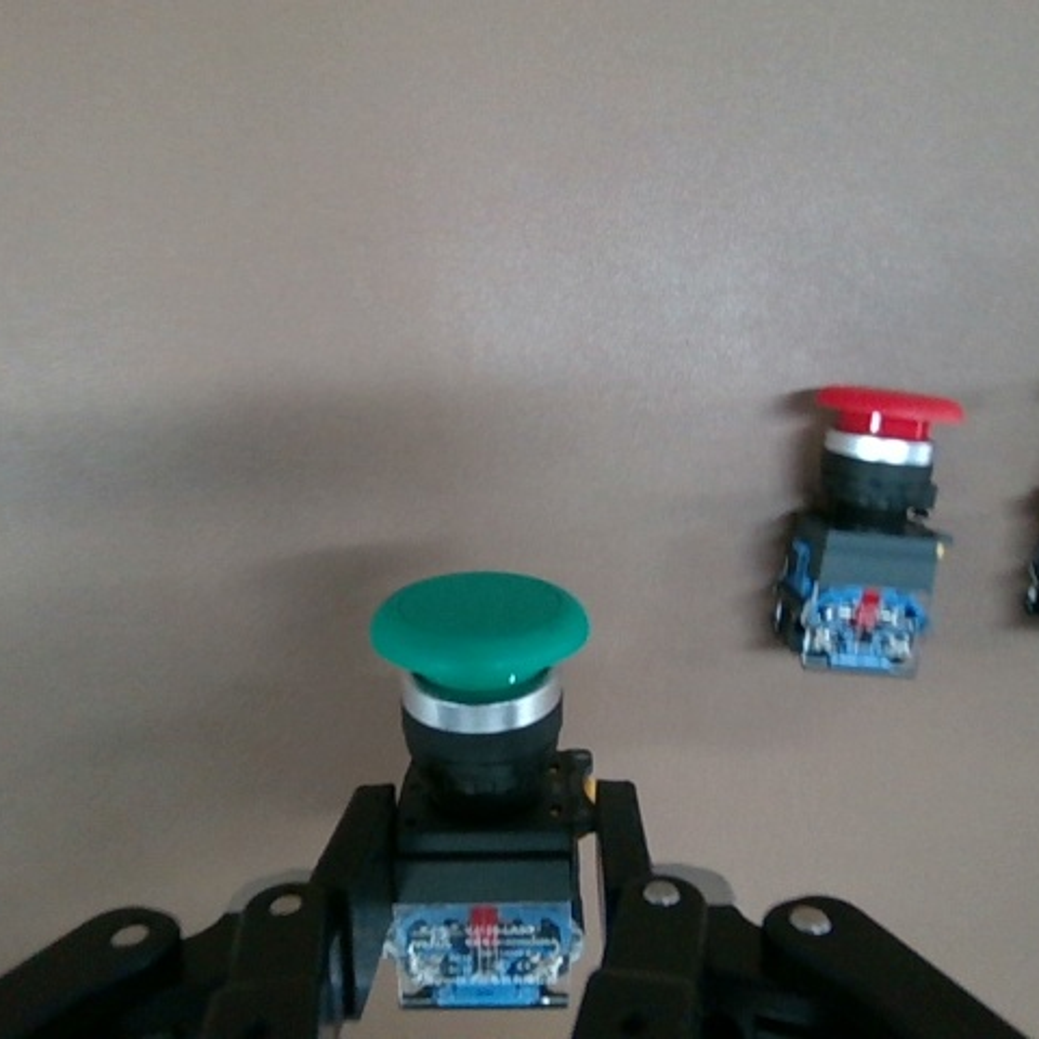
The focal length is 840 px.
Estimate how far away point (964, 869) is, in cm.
27.4
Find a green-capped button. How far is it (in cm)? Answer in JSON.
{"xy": [479, 633], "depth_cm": 13.9}
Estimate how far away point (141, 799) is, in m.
0.259
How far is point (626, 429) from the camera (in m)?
0.243
